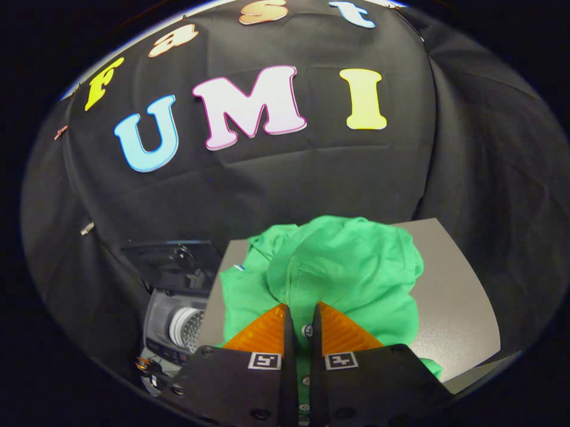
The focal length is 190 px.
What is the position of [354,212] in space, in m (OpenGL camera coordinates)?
(0.314, 0.006, -0.839)

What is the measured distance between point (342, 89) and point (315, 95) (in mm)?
106

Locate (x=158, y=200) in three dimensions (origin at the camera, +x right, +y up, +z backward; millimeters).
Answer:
(-562, 70, -727)

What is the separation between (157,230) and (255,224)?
50.5cm

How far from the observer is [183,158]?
64.4cm

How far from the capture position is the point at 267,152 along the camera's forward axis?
2.188 feet

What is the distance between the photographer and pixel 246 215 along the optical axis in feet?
2.650

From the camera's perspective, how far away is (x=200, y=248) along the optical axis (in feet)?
1.268

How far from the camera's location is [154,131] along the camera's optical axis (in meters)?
0.560

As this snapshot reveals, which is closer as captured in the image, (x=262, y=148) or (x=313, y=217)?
(x=262, y=148)

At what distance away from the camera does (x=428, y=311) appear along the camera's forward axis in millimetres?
157

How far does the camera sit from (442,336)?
11.9cm

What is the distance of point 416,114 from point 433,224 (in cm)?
61.5

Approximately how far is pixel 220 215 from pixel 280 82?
2.101 feet

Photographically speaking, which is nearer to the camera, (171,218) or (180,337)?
(180,337)

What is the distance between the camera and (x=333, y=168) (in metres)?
0.717

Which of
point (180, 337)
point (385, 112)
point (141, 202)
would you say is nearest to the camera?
point (180, 337)

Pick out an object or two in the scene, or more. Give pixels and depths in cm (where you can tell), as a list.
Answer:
- green shirt (336, 267)
- small washing machine (176, 323): 49.2 cm
- grey table (455, 297): 15.6 cm
